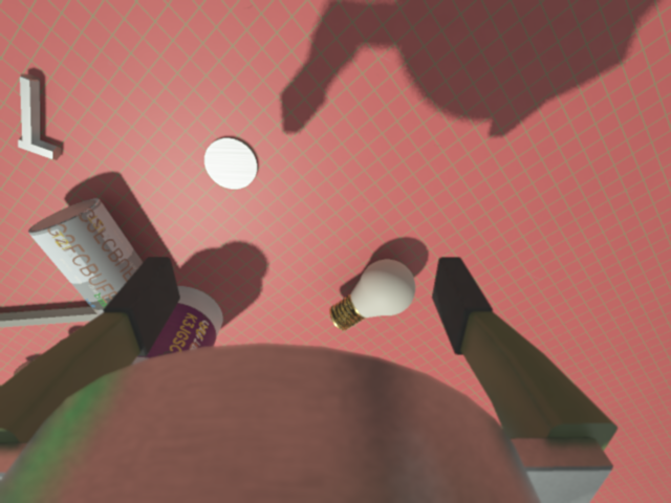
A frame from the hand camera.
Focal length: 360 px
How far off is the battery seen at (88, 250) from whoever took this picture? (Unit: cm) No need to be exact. roughly 17 cm
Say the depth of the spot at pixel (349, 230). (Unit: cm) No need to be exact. roughly 20 cm
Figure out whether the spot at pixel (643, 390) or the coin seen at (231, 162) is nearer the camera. the coin seen at (231, 162)
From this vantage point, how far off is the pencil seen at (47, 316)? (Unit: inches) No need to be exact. roughly 9 in
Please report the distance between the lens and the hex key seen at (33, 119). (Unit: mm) roughly 163 mm
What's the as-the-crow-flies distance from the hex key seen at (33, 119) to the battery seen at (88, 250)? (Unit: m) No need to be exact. roughly 0.06 m
